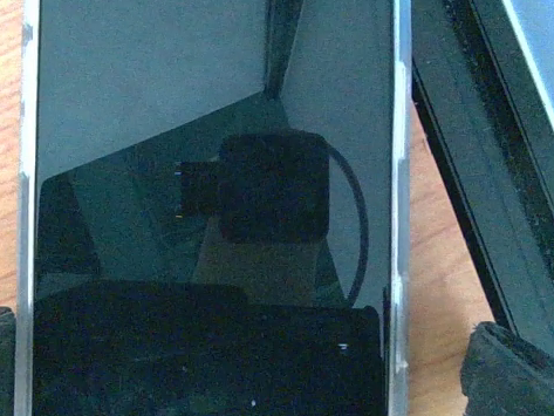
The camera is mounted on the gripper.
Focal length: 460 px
1. From where this photo was taken, how far away is pixel <465, 327>? Roughly is fine.
~103 millimetres
2. What's the depth of pixel <327, 21> in this frame? Roughly is fine.
~89 millimetres
3. What's the distance from my viewpoint to pixel <376, 277>? Roughly is fine.
~91 millimetres
4. From this vantage point, how far off is pixel <8, 190>? Roughly is fine.
~95 millimetres
5. What depth would a depth sensor at the camera report for pixel <4, 263>? Roughly is fine.
~95 millimetres
6. How much distance lies between pixel <104, 353> and pixel <4, 263>, point to point? Roughly is fine.
~32 millimetres
7. Depth to pixel <88, 195>, please. Roughly is fine.
~87 millimetres
8. Pixel <104, 353> — depth? Roughly is fine.
~87 millimetres
